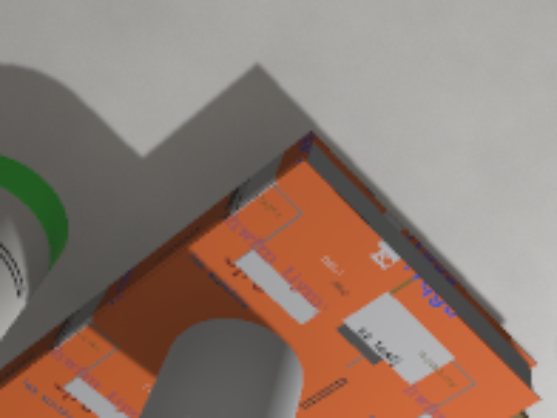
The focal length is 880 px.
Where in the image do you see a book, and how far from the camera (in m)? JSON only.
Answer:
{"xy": [348, 334], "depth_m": 0.293}

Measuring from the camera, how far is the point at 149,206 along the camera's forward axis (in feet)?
0.994

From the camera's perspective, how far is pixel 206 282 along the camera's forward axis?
0.958 ft

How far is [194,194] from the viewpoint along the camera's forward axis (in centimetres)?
29.7

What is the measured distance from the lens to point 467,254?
29.0cm

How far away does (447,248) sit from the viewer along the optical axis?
290mm
